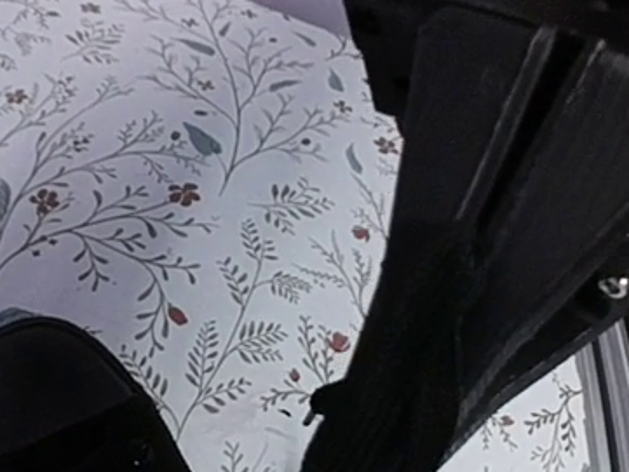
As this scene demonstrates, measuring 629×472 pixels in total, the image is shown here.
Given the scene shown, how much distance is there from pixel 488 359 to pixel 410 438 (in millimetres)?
16

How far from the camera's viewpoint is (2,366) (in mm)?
179

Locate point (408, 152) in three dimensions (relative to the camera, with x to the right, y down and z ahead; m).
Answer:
(0.014, -0.013, 0.089)

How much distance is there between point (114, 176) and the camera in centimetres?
30.9

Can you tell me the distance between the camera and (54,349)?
19.2cm

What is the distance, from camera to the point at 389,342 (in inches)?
3.21

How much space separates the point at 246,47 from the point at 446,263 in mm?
401

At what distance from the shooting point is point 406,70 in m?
0.117

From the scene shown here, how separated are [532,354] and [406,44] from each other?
0.063 meters

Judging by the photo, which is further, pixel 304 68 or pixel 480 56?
pixel 304 68

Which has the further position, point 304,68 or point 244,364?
point 304,68

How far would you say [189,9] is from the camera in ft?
1.507

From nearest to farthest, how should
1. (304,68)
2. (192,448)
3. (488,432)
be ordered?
(192,448) < (488,432) < (304,68)

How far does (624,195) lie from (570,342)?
0.043m

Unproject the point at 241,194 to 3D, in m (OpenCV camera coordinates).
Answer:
(-0.041, -0.024, 0.334)

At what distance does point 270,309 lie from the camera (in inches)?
11.32

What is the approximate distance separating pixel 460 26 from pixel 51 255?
0.756 feet

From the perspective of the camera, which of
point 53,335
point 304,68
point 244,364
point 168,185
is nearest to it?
point 53,335

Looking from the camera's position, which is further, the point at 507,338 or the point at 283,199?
the point at 283,199

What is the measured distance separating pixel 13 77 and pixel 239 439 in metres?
0.264

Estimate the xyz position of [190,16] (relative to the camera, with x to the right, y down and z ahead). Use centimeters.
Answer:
(-9.9, -17.7, 45.1)

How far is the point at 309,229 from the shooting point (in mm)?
335

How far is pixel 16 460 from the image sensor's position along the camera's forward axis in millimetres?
160
